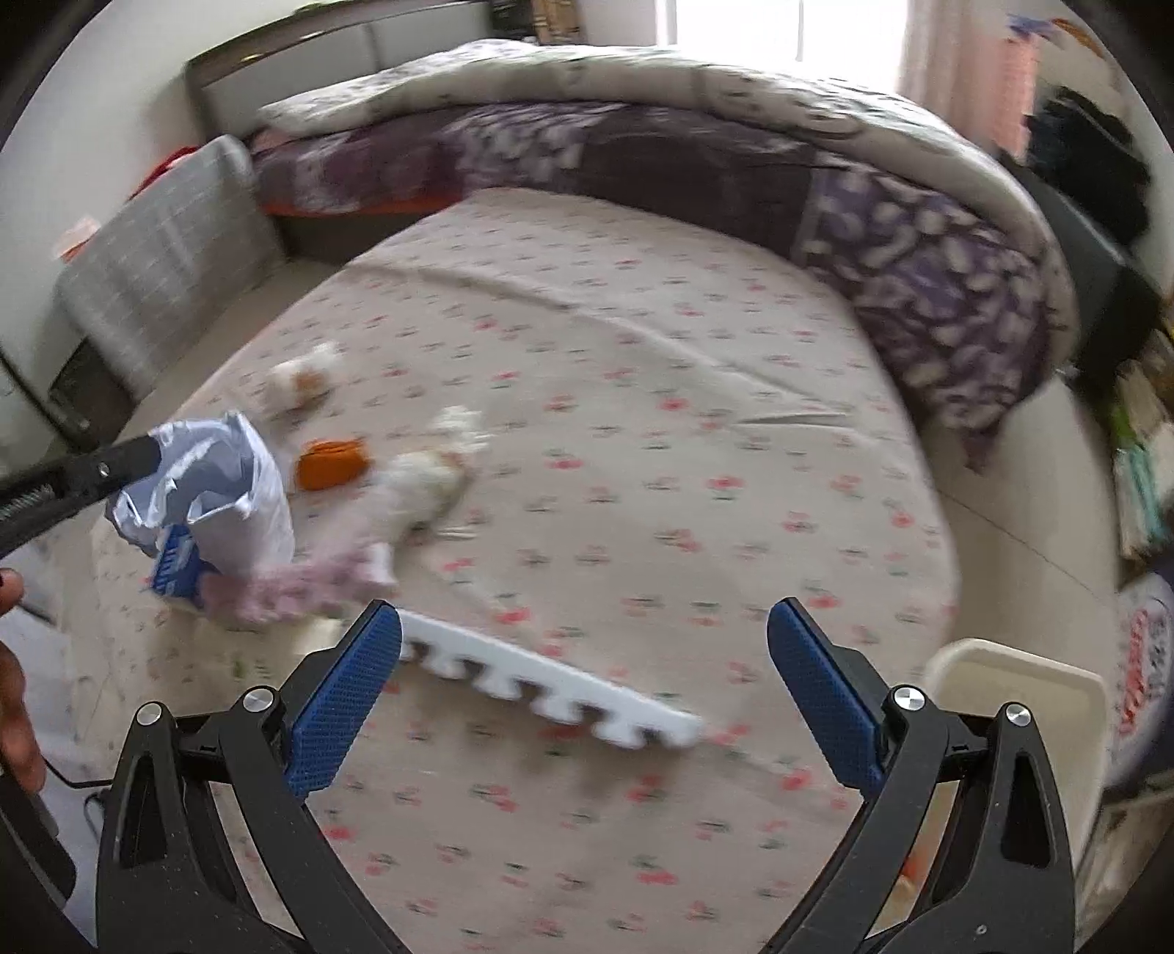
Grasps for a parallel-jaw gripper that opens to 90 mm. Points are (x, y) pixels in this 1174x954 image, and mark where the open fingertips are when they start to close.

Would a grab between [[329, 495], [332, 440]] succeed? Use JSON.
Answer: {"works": true}

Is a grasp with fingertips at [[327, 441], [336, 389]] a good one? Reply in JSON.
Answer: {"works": false, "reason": "misses"}

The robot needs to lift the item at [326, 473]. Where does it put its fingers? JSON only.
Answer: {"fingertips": [[327, 500], [334, 435]]}

